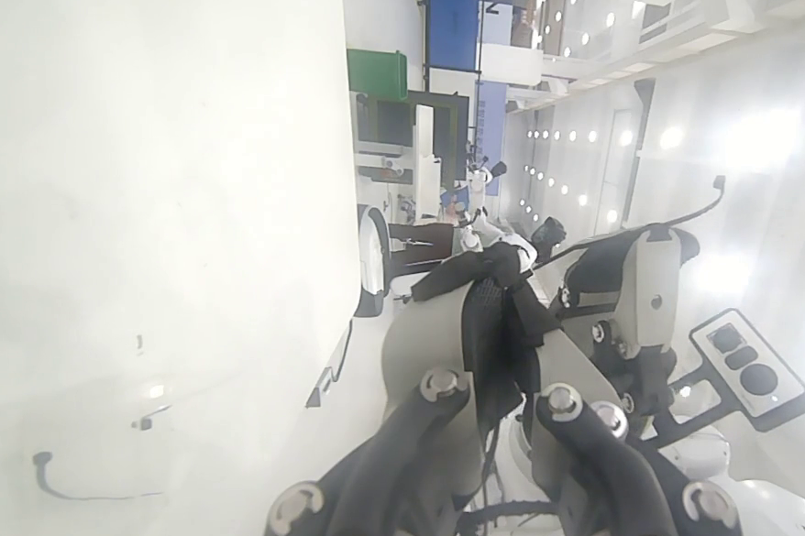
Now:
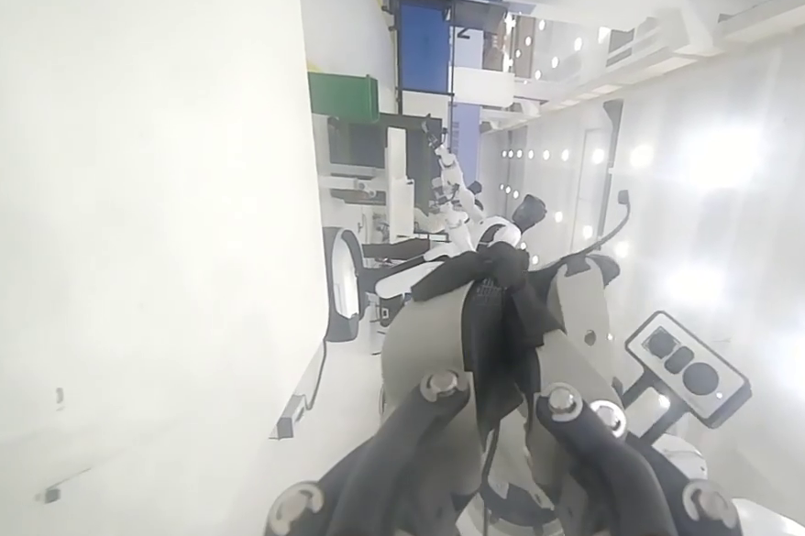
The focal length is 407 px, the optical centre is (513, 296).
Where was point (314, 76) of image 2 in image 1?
[350, 53]
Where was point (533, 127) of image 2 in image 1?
[560, 107]
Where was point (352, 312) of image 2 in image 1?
[377, 289]
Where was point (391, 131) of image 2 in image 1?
[419, 109]
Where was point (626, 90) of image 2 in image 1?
[659, 68]
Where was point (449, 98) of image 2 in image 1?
[476, 76]
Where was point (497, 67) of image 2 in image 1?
[525, 43]
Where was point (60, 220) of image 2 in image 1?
[139, 181]
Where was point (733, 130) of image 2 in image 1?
[772, 112]
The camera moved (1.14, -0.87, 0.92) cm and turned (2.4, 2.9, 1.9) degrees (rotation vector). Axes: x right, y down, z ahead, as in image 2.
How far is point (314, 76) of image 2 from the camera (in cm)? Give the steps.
Same point in image 1: (350, 53)
Lens distortion: small
Corrected for the turn = (350, 53) rotated by (-2.4, -2.9, -1.9) degrees = (322, 76)
Shift in x = 322 − 314 = 8 px, too small to triangulate
Estimated depth ≈ 209.4 cm
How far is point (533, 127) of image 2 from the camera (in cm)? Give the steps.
Same point in image 1: (560, 107)
Lens distortion: small
Corrected for the turn = (560, 107) rotated by (-2.4, -2.9, -1.9) degrees = (533, 127)
Shift in x = 533 − 533 = 0 px, too small to triangulate
Estimated depth ≈ 652.9 cm
